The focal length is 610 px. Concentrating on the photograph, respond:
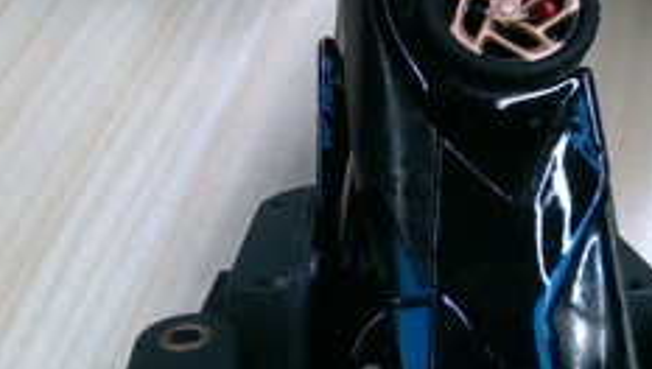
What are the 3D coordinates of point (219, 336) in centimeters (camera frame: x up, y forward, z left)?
(-1.8, 7.0, 1.2)

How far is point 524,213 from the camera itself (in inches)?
2.69

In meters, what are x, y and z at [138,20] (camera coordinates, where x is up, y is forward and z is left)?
(0.045, 0.172, 0.051)

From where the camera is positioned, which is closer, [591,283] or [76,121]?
[591,283]

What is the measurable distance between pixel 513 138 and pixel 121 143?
0.114 meters

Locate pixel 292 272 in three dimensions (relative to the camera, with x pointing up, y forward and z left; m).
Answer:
(-0.011, 0.077, 0.004)

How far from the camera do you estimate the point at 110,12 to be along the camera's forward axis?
17.5cm

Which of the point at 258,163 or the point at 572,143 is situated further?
the point at 258,163

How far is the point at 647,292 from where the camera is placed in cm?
6.9

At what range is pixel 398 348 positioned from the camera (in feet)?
0.226

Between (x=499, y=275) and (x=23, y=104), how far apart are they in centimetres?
14.3

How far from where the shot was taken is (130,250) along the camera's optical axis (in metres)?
0.145

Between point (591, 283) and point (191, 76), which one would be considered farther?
point (191, 76)

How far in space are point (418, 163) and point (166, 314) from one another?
0.283 ft

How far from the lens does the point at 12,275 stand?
146 mm

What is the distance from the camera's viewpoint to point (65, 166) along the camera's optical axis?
0.514 feet

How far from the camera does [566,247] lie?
0.067m

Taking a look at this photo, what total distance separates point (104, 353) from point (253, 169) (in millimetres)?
53

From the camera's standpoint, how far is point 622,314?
0.214 feet
